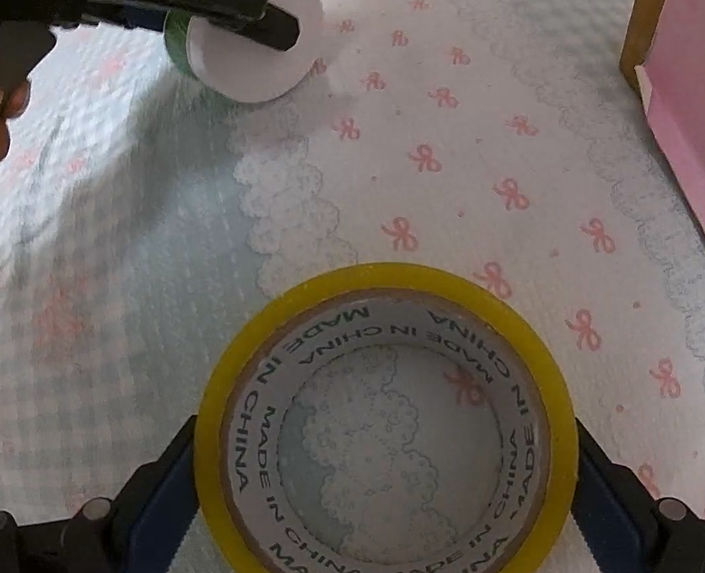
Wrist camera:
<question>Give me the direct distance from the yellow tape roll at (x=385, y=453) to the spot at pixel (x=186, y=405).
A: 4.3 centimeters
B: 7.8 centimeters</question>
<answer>B</answer>
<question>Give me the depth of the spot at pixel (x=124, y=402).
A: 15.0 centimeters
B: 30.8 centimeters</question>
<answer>A</answer>
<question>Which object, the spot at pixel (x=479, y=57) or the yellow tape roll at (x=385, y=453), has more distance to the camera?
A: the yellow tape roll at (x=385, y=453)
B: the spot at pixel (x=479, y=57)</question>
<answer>B</answer>
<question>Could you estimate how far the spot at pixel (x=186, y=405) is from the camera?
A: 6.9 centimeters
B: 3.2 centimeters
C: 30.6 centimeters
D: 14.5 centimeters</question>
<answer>D</answer>
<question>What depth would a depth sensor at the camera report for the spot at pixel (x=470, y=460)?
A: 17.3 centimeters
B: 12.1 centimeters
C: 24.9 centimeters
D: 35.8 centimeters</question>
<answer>B</answer>
